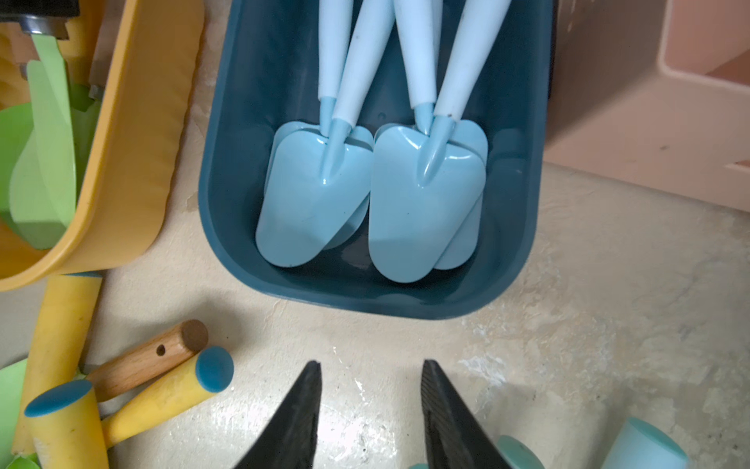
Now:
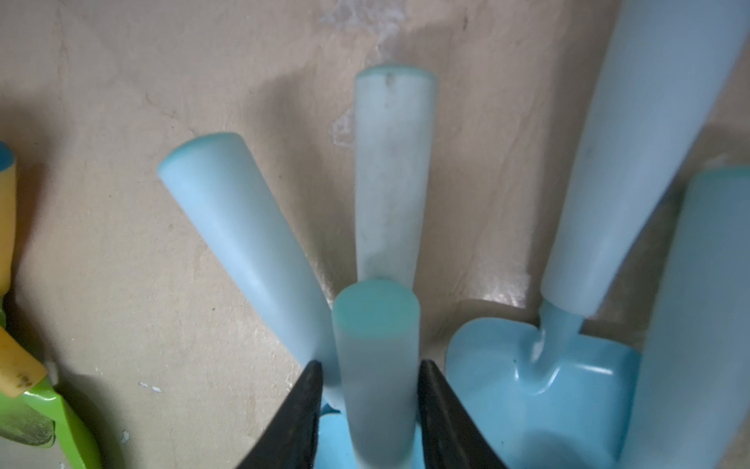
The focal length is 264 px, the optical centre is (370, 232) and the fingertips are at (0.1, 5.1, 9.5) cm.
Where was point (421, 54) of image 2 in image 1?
[509, 402]
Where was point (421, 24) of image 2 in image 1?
[513, 387]
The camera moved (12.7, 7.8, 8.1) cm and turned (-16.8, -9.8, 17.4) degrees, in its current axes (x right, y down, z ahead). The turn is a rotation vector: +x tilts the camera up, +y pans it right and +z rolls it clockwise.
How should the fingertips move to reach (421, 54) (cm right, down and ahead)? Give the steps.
Same point in image 1: (509, 402)
Lens distortion: small, but non-square pixels can throw off triangulation
Depth by eye: about 9.6 cm
Right of the camera: about 1.8 cm
Down from the camera: about -6.0 cm
Offset = (right, down, depth) - fingertips = (1.8, -6.0, 9.6) - (0.1, 5.1, 9.5) = (1.7, -11.1, 0.1) cm
Between the fingers? no
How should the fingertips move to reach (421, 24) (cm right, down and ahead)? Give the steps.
Same point in image 1: (513, 387)
Lens distortion: small, but non-square pixels can throw off triangulation
Depth by eye: about 9.4 cm
Right of the camera: about 1.8 cm
Down from the camera: about -6.9 cm
Offset = (right, down, depth) - fingertips = (1.8, -6.9, 9.4) - (0.1, 5.1, 9.5) = (1.7, -12.0, -0.1) cm
Between the fingers? no
